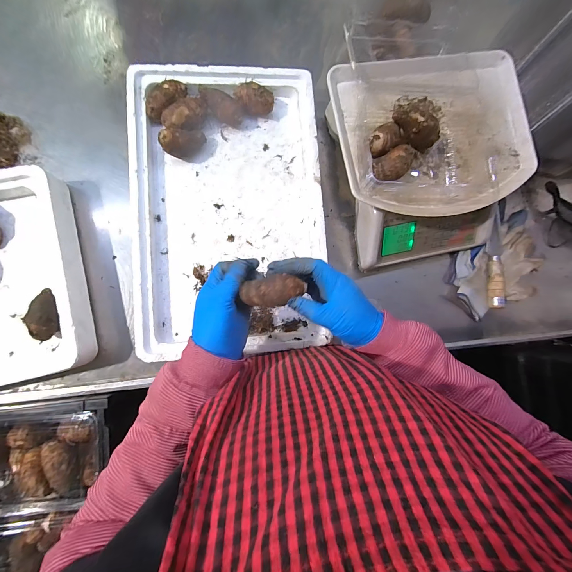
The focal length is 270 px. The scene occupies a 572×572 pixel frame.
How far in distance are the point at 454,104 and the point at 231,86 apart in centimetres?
35.8

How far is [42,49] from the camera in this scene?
0.470m

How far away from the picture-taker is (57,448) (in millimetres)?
404

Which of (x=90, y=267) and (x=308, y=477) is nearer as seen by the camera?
(x=308, y=477)

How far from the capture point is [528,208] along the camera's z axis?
1.912ft

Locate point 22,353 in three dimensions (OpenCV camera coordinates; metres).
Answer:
(-0.394, 0.101, 0.409)

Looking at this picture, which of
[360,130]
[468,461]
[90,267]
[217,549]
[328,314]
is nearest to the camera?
[217,549]

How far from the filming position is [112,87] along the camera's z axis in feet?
1.561

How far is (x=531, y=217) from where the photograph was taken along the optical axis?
1.891 feet

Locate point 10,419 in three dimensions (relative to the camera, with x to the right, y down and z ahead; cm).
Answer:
(-41.1, 19.8, 40.8)

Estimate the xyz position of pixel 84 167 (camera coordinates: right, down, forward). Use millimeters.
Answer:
(-336, -197, 458)

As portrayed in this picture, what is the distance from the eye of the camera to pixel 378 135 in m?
0.357

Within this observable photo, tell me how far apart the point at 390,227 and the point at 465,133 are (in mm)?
177

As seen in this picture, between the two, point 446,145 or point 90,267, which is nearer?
point 446,145

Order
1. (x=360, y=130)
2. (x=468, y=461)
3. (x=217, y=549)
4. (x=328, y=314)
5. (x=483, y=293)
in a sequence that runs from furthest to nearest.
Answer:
(x=483, y=293), (x=360, y=130), (x=328, y=314), (x=468, y=461), (x=217, y=549)

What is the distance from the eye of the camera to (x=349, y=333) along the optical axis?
0.298 metres

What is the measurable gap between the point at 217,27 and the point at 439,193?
0.509 m

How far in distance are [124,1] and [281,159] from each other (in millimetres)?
400

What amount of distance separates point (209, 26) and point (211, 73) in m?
0.140

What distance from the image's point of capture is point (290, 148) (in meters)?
0.488

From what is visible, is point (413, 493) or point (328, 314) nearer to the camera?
point (413, 493)

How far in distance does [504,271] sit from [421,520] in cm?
54.5

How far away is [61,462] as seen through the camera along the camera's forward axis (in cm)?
40.1
